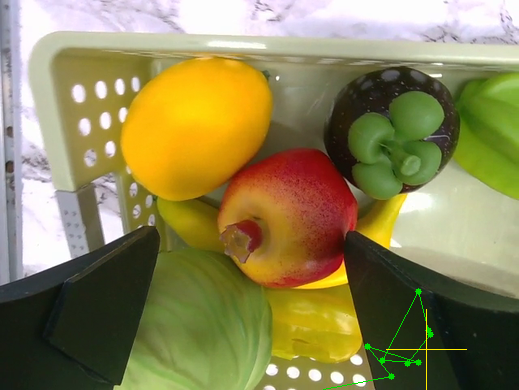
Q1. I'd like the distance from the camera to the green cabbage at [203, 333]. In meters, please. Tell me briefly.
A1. Roughly 0.139 m.

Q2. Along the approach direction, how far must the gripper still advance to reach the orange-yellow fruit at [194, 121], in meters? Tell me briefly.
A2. Looks like 0.041 m.

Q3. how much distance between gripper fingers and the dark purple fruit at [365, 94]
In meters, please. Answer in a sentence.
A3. I'd put it at 0.086 m.

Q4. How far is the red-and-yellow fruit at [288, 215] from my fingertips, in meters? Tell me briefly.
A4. Looks like 0.022 m.

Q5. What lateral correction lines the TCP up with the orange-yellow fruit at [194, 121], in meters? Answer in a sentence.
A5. I'd say 0.025 m to the left.

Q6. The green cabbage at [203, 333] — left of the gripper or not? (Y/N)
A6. Y.

